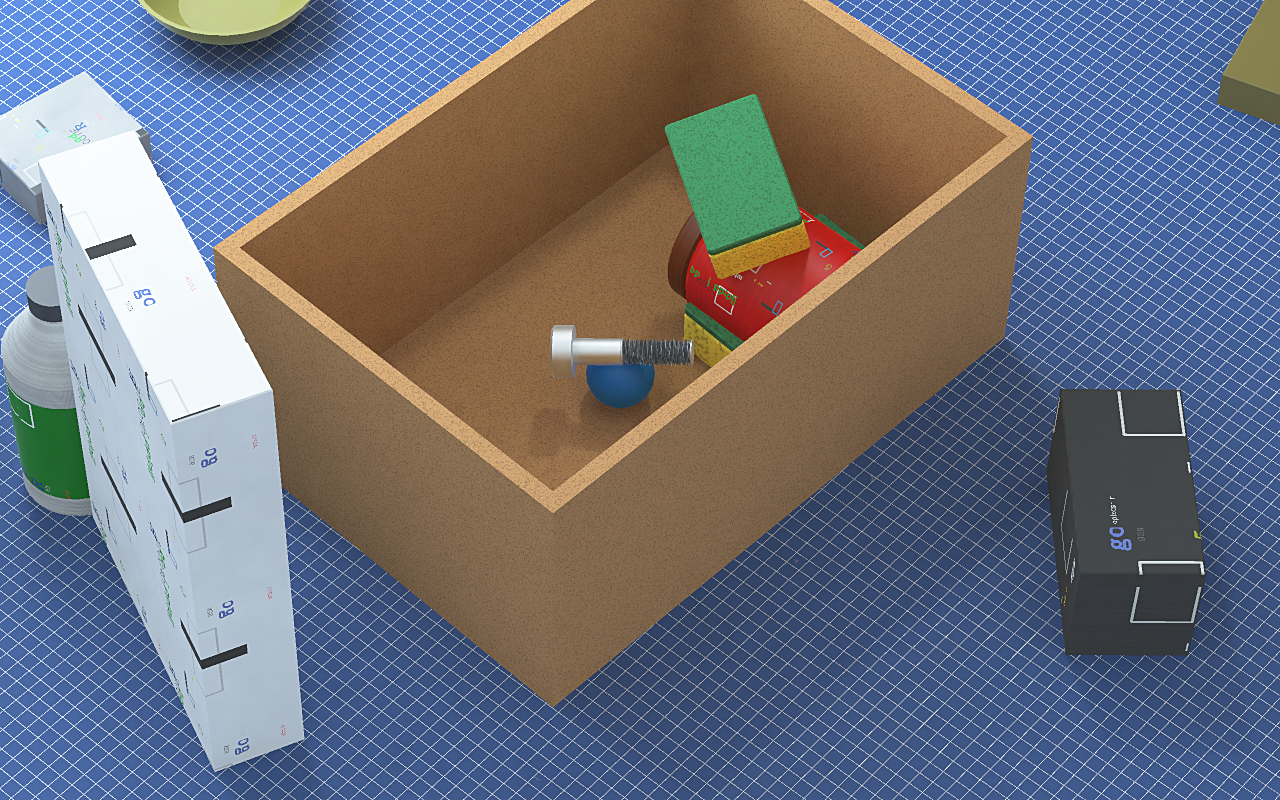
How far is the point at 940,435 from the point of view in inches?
83.02

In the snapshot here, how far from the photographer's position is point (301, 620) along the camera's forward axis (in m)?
2.014

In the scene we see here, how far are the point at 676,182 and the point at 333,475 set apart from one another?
1.111 ft

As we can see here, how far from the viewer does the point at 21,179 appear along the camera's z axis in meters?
2.190

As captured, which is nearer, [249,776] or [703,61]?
[249,776]

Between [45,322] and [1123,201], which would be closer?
[45,322]

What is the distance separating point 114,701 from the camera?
1.976m

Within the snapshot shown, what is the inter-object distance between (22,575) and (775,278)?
0.456m

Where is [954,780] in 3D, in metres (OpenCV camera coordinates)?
(0.169, 0.205, 1.952)

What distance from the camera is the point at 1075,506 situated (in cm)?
198.0

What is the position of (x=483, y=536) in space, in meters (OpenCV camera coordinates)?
(-0.083, 0.072, 1.922)

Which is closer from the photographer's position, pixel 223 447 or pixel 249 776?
pixel 223 447

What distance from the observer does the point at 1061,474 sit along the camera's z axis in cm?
202.7

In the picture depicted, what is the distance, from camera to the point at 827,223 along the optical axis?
2.158 metres

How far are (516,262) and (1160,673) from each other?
0.469 metres

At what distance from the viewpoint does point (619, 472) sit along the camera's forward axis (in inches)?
73.99

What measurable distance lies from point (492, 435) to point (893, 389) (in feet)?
0.764
